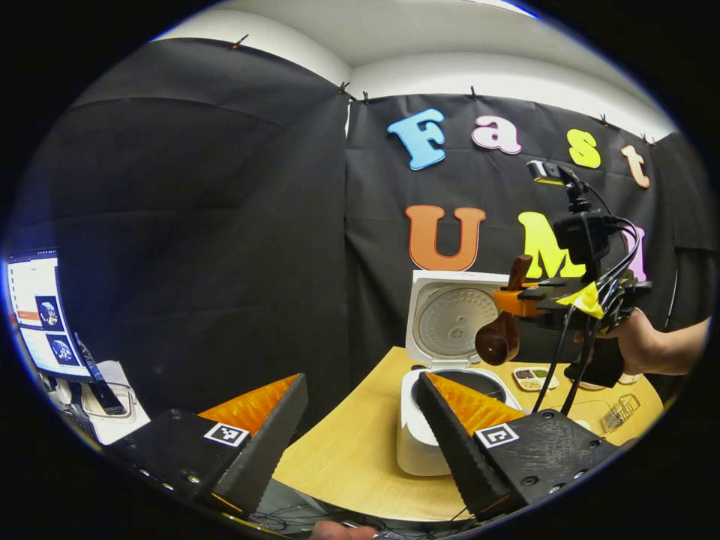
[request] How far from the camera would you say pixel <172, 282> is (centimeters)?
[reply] 46.9 cm
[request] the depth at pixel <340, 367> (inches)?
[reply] 38.1 in
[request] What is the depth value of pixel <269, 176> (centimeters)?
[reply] 66.1 cm
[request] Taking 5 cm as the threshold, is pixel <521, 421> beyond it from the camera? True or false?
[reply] true
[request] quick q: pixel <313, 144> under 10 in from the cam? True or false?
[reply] false
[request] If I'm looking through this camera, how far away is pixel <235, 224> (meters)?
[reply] 0.602 m
